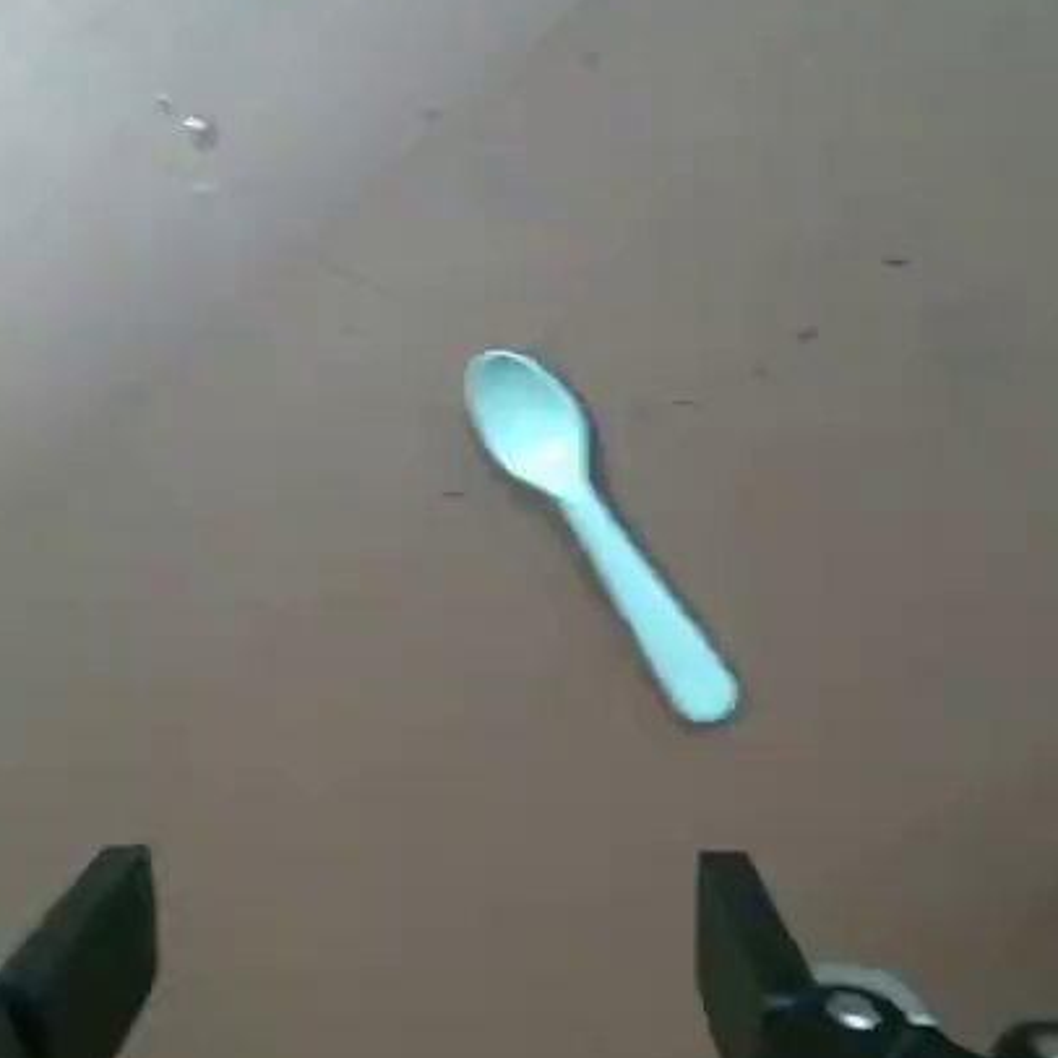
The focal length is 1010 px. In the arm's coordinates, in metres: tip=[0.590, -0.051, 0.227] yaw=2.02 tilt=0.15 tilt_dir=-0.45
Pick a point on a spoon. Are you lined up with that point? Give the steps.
Spoon: pixel (592, 535)
Spot straight below the gripper: (536, 542)
Gap right in the image ≈ 0.021 m
Gap up in the image ≈ 0.004 m
Image right, in the arm's axes = (cos(yaw), sin(yaw)) = (cos(2.02), sin(2.02)) = (-0.434, 0.901)
Image up, in the arm's axes = (-sin(yaw), cos(yaw)) = (-0.901, -0.434)
Move = gap right × image right + gap up × image up = 0.021 × (-0.434, 0.901) + 0.004 × (-0.901, -0.434) = (-0.013, 0.017) m
New position = tip + move = (0.590, -0.051) + (-0.013, 0.017) = (0.577, -0.034) m
Length of the move = √((-0.013)² + 0.017²) = 0.021 m
Lined up (within 0.02 m)? 0.021 ≥ 0.02, so no
